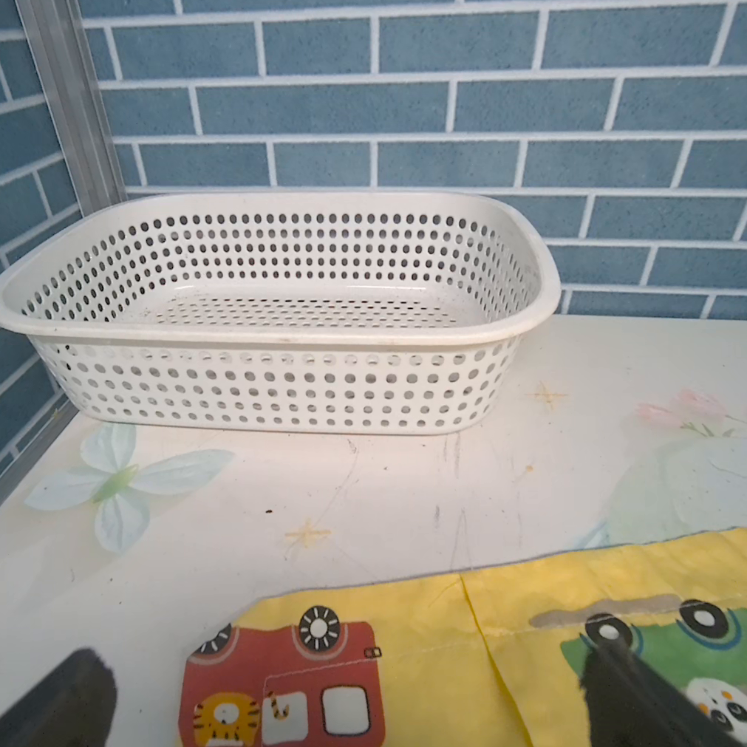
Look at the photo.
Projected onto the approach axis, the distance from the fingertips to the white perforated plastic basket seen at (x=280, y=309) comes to 13.8 inches.
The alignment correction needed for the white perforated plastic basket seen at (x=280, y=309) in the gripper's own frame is 2.4 inches left and 2.8 inches down.
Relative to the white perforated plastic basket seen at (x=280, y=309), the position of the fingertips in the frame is lower.
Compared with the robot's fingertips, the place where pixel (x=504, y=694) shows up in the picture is lower.
